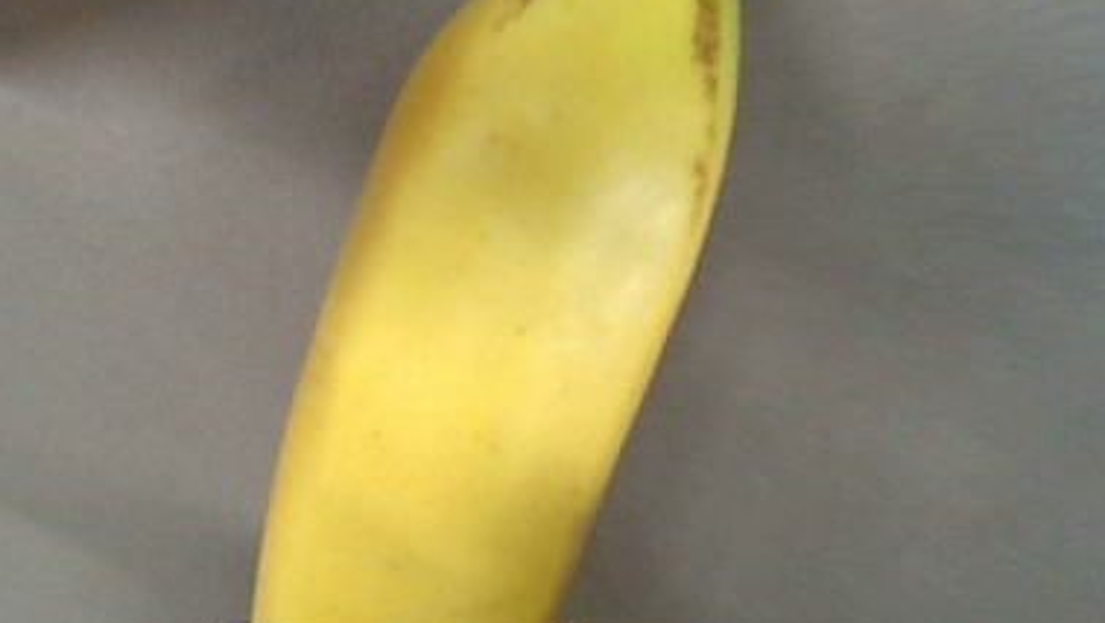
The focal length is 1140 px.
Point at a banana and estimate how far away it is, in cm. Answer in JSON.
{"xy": [536, 200], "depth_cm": 10.7}
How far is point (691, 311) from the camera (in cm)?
15.8
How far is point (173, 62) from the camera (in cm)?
15.5
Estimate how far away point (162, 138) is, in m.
0.16
